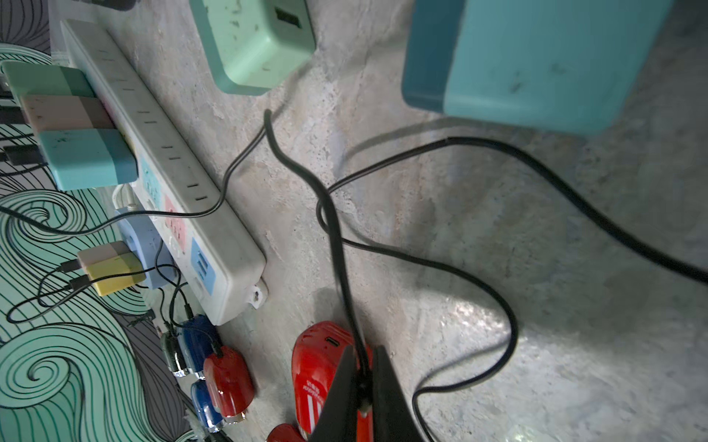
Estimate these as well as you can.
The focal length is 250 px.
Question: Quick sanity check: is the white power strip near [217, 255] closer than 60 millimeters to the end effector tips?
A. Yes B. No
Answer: B

